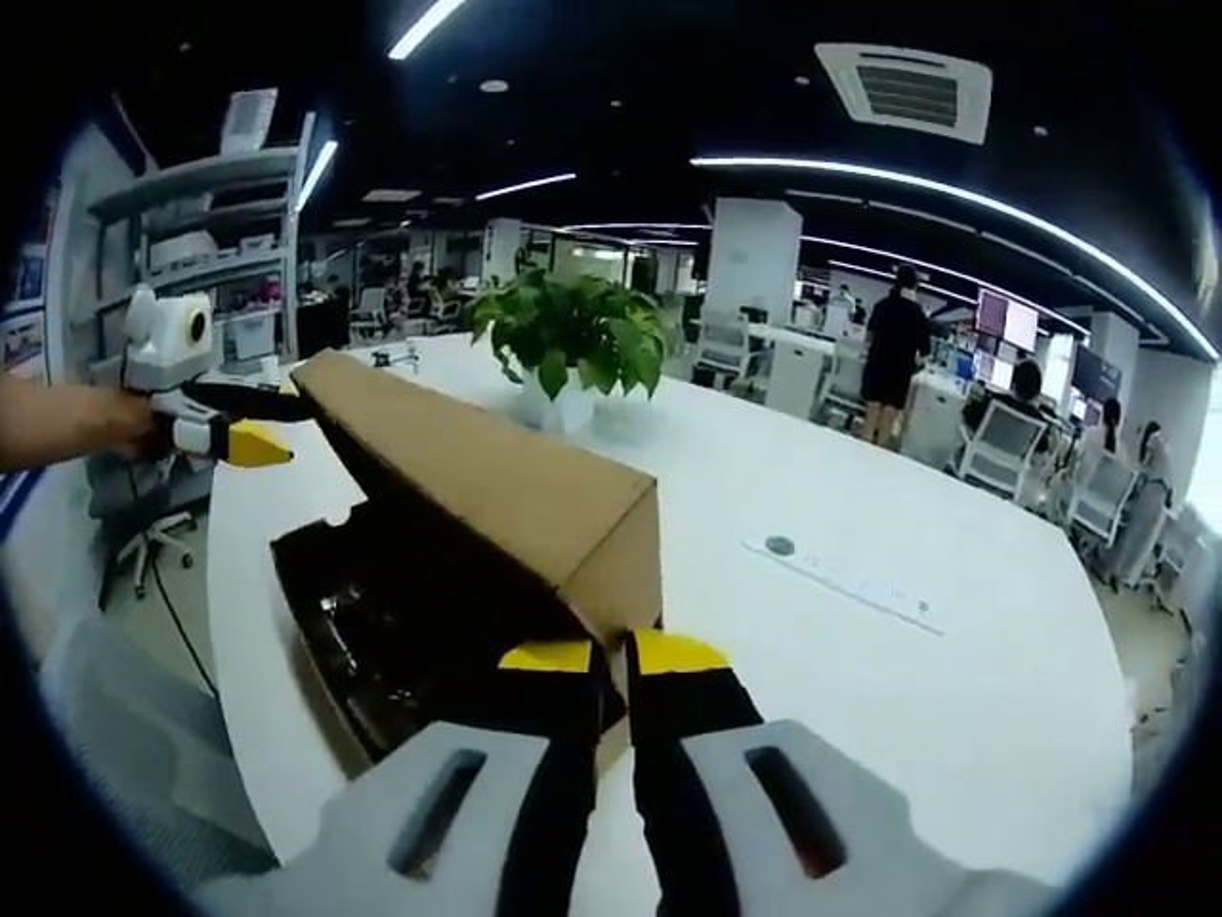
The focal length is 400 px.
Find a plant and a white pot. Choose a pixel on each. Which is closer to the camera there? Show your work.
Plant: at (596, 325), depth ≈ 63.2 cm
White pot: at (562, 415), depth ≈ 72.1 cm
Compare the depths: 63.2 < 72.1
Closer to the camera: plant
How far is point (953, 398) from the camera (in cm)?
198.7
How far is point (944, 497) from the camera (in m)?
0.619
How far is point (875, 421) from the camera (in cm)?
234.1
